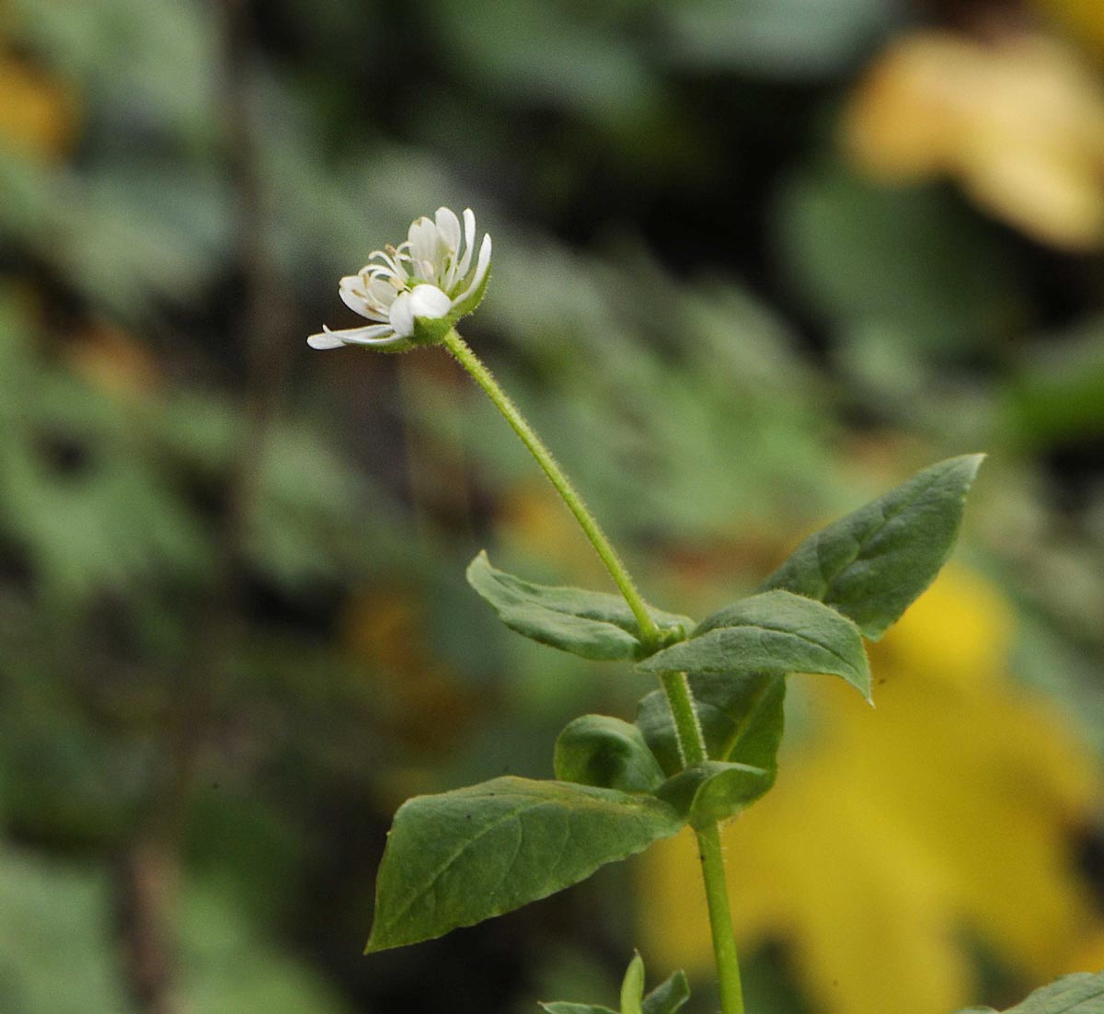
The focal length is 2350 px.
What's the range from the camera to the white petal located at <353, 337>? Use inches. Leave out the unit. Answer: 6.7
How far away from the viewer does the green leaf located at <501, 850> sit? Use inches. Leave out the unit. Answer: 6.4
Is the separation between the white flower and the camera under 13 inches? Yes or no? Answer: yes
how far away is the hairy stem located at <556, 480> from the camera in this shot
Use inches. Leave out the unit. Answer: 6.7
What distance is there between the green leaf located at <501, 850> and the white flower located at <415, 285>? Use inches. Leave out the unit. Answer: 1.8
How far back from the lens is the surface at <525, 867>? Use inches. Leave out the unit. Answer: 6.4
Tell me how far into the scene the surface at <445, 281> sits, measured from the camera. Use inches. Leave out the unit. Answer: 7.2
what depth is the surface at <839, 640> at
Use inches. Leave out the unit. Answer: 6.4
